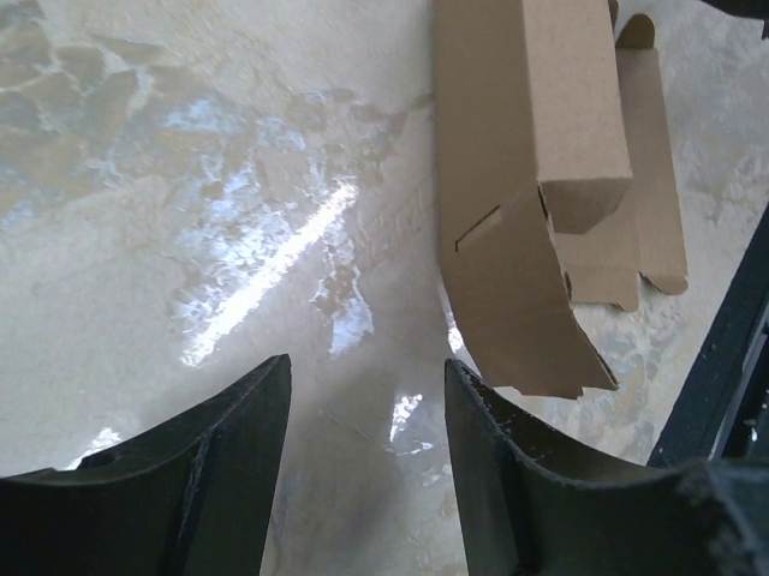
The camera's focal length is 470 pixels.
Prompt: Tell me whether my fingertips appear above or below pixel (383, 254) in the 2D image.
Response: below

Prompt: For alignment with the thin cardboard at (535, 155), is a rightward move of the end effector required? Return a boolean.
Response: true

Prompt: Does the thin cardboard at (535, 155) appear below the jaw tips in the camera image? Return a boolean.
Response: false

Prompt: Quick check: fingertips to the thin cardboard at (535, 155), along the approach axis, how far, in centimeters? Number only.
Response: 2.2

